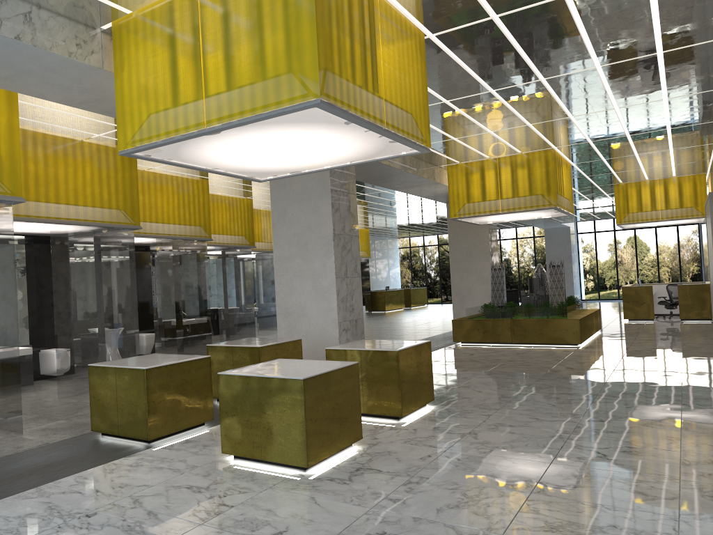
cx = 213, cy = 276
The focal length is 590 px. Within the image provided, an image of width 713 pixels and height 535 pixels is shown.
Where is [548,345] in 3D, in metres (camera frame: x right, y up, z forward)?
(10.37, -2.12, 18.34)

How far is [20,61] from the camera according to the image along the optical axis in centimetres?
781

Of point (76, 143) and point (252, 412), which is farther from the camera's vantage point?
point (76, 143)

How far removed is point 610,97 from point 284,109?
10.2 meters

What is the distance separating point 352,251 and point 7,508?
10022mm

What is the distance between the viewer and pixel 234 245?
23.5m

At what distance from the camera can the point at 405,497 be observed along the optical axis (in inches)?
242

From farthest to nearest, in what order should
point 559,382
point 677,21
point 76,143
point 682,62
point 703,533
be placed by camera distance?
point 76,143
point 559,382
point 682,62
point 677,21
point 703,533

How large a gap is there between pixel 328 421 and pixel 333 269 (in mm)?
6418

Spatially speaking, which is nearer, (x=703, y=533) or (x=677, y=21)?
(x=703, y=533)

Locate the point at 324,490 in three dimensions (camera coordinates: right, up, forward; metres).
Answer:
(1.22, -2.33, 6.50)

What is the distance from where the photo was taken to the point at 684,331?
20.3 m

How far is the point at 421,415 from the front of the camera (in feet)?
32.2

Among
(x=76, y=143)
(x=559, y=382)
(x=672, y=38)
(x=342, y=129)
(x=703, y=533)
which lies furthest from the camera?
(x=76, y=143)

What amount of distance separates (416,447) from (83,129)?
936cm

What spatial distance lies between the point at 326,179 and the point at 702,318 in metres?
20.2

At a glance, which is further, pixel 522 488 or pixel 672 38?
pixel 672 38

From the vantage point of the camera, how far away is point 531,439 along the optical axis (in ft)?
26.5

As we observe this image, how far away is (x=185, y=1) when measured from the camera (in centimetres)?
725

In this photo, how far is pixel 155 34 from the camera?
7576 mm

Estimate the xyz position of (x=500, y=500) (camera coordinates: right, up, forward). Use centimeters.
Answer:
(288, -224, 595)

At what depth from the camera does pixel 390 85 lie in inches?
302

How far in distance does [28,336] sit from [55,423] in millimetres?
5034
